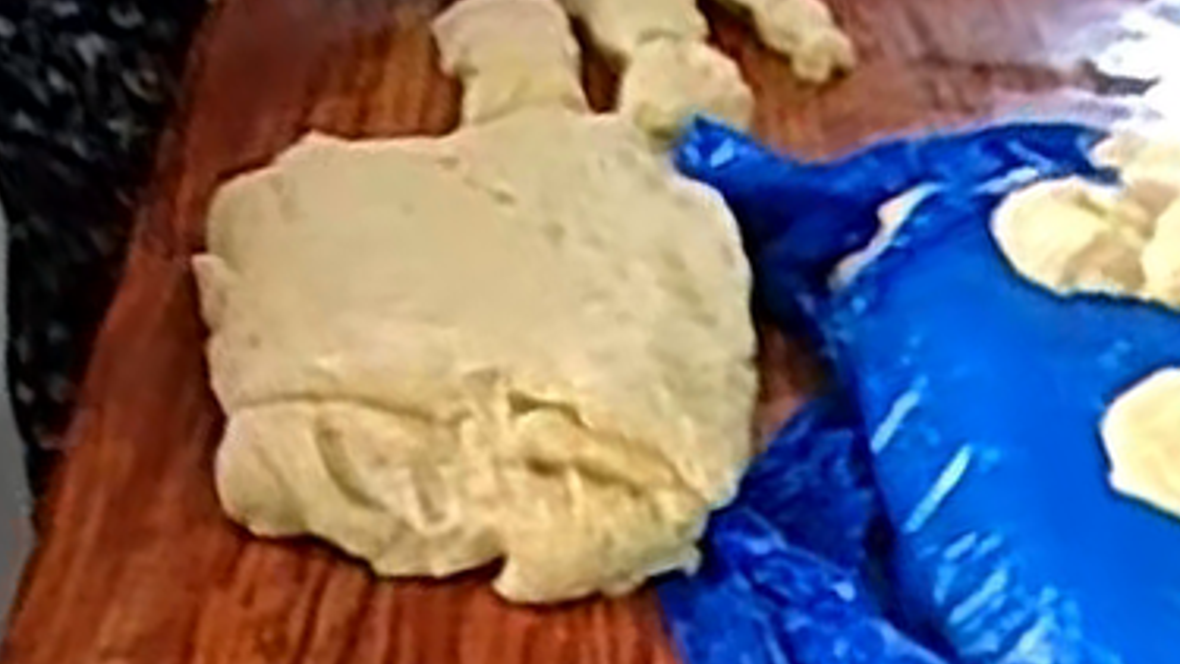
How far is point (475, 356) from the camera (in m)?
1.135
